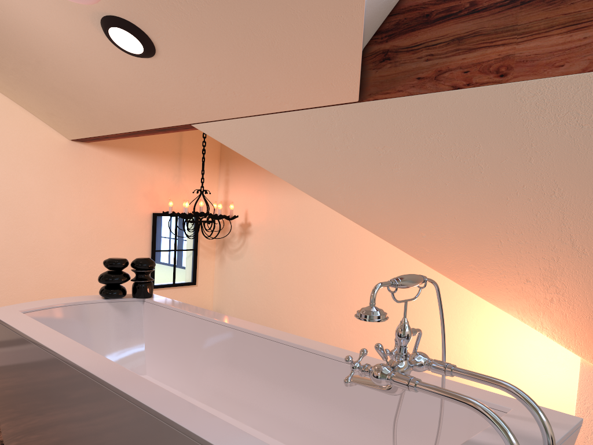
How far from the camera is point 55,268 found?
371 cm

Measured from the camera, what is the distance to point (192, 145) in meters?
4.44

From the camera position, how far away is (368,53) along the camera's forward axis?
6.20ft

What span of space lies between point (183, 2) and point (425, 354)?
143cm

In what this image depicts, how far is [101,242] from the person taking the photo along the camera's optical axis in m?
3.93

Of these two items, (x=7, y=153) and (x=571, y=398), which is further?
(x=7, y=153)

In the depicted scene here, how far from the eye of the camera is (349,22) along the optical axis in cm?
158

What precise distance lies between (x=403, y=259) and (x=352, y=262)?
423mm

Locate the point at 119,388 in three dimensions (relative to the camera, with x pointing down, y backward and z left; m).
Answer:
(0.39, -1.37, 0.47)

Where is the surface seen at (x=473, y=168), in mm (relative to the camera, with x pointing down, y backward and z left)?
(-258, -1790, -617)

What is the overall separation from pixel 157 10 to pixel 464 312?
229 centimetres

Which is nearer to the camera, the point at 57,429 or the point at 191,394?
the point at 57,429

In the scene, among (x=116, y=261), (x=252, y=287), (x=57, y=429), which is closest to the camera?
(x=57, y=429)

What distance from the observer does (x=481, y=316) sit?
298 cm

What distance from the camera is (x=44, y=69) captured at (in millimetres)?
2759

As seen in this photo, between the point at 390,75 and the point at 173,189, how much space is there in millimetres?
2877

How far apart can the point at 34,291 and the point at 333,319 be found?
214 cm

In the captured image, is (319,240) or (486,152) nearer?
(486,152)

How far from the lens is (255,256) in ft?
14.2

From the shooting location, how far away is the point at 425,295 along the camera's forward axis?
323 cm

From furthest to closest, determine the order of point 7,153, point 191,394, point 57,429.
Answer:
point 7,153 > point 191,394 > point 57,429

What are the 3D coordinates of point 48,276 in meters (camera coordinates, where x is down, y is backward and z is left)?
(0.24, -3.68, 1.78)

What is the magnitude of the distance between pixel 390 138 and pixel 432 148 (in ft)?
0.56
